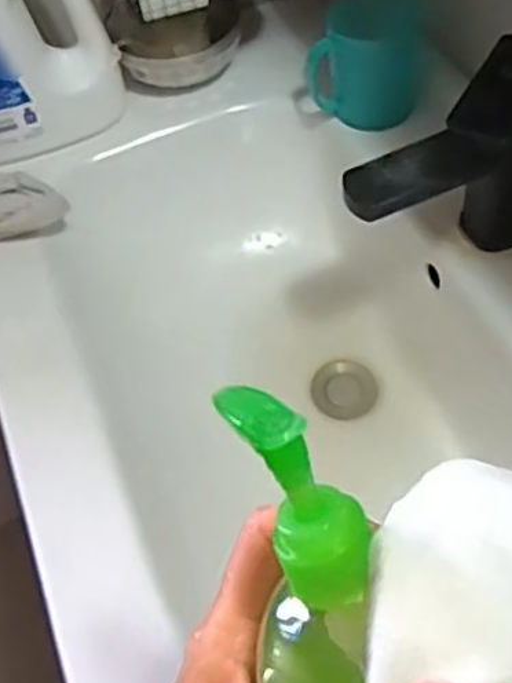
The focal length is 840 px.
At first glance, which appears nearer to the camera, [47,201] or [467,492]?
[467,492]

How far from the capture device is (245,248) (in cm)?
79.2

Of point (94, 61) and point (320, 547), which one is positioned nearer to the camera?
point (320, 547)

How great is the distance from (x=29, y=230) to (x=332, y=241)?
27.4 centimetres

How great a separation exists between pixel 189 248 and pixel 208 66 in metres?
0.17

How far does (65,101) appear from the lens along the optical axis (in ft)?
2.48

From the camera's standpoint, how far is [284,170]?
0.79 metres

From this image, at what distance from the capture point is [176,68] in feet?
2.46

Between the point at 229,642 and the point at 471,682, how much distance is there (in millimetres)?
90

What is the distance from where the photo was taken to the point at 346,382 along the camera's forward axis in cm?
75.7

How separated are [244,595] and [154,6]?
1.767 feet

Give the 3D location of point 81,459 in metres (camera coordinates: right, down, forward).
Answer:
(-0.119, 0.079, 0.588)

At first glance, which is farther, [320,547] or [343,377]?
[343,377]

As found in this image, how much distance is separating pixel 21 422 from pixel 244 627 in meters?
0.36

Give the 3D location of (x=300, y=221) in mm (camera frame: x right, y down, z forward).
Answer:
(43, -115, 790)

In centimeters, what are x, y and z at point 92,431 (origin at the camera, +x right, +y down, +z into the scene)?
(-11.5, 6.2, 60.6)

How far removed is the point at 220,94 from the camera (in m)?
0.81

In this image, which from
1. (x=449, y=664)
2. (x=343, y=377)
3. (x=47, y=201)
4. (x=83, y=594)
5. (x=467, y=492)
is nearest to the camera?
(x=449, y=664)

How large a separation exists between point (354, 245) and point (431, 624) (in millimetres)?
587

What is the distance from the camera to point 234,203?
78.9cm

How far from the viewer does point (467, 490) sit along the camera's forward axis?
25.3 centimetres

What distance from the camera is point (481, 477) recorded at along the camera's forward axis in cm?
25.9

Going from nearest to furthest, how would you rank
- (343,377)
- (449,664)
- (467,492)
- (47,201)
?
(449,664), (467,492), (47,201), (343,377)
